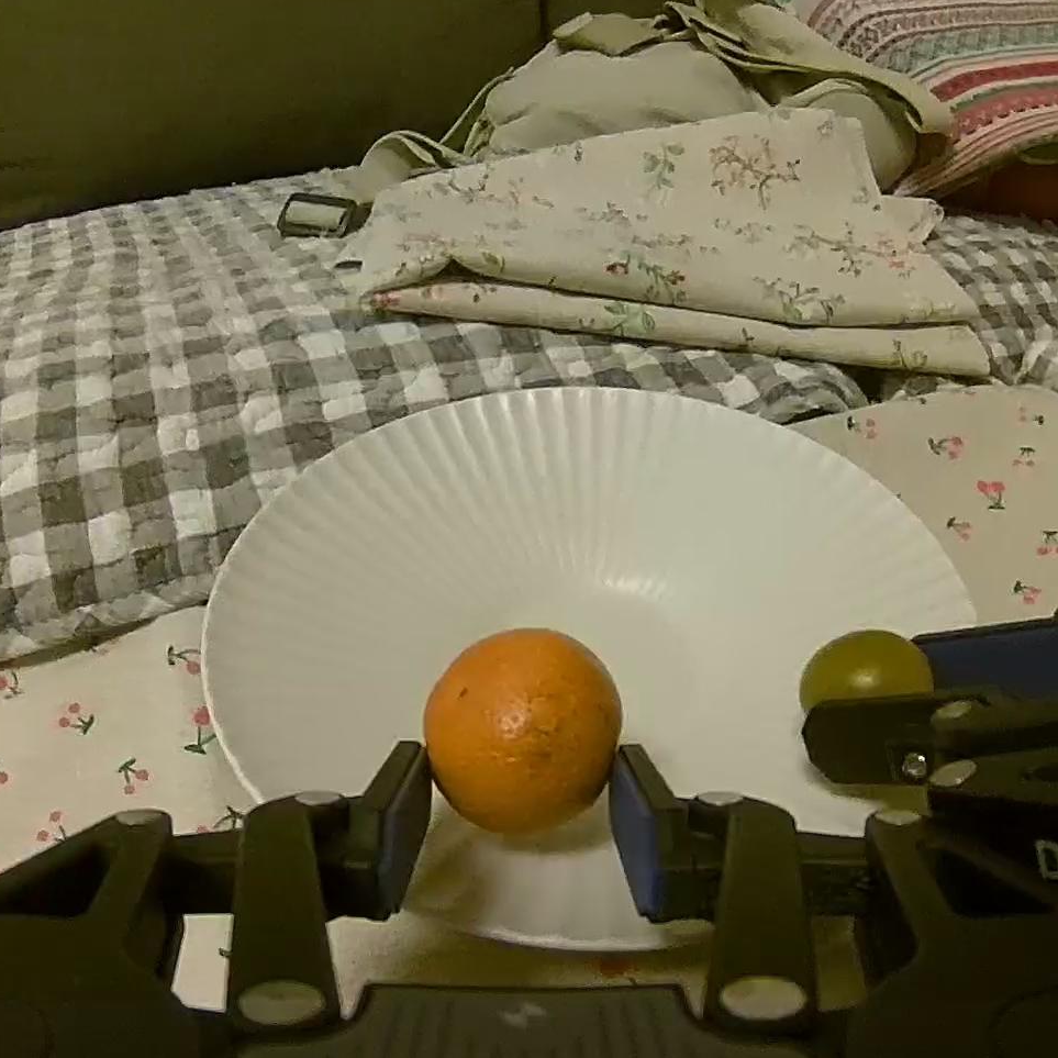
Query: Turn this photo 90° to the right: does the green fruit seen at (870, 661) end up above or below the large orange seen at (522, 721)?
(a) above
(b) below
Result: (b) below
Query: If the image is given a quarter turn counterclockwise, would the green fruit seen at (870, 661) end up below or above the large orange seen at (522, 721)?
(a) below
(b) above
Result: (b) above
